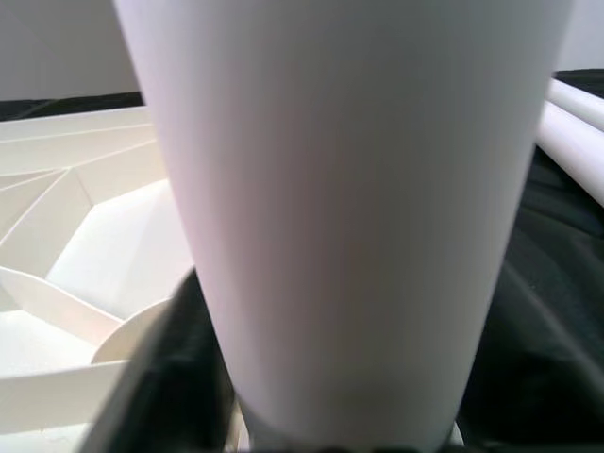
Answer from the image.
Operator: Say the depth of the surface at (364,146).
A: 2.8 cm
B: 4.5 cm
Robot: B
Operator: Could you estimate how far the surface at (338,75) is from the camera?
A: 4.1 cm
B: 8.4 cm
C: 35.2 cm
D: 17.2 cm
Robot: A
Operator: Find the depth of the surface at (187,138).
A: 5.1 cm
B: 36.8 cm
C: 19.0 cm
D: 9.8 cm
Robot: A
Operator: What's the distance from my viewpoint to the surface at (398,261)?
A: 7.8 cm
B: 5.1 cm
C: 2.1 cm
D: 3.3 cm
Robot: B
Operator: If I'm looking through this camera, how far away is the surface at (525,298)?
A: 6.7 cm
B: 3.7 cm
Robot: A
